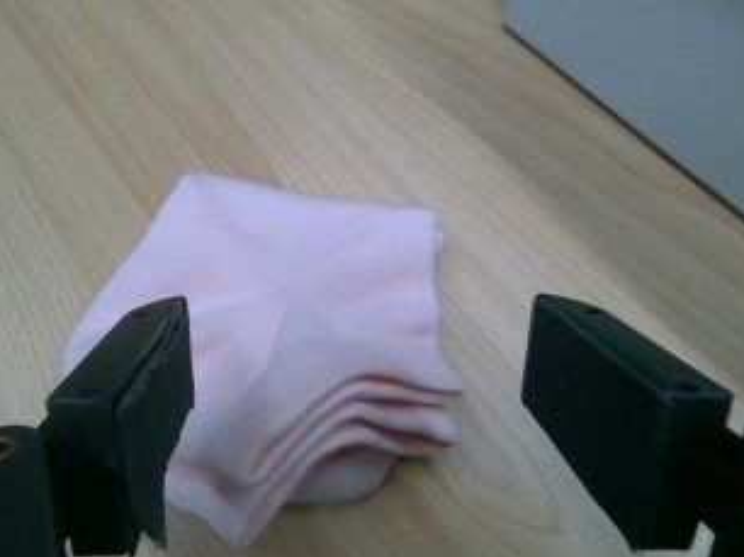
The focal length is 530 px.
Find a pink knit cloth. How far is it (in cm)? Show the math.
Pixel: (300, 271)
Opposite edges: (236, 546), (293, 192)
Size in the image = sqrt((293 - 236)^2 + (546 - 192)^2) = 359 px
True size ≈ 9.7 cm
Distance from the camera = focal length * true size / size in the image = 530 * 9.7 / 359 = 14.3 cm
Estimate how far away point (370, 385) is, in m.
0.12
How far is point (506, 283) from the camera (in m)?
0.16
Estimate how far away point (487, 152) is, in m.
0.19
